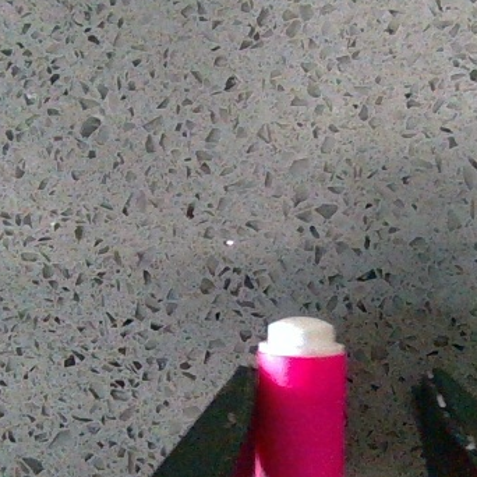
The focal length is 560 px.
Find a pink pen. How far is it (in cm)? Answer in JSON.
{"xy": [301, 364], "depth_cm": 8.6}
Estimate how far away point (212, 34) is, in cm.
11.4
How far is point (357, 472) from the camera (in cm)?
10.3
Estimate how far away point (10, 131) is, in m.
0.118
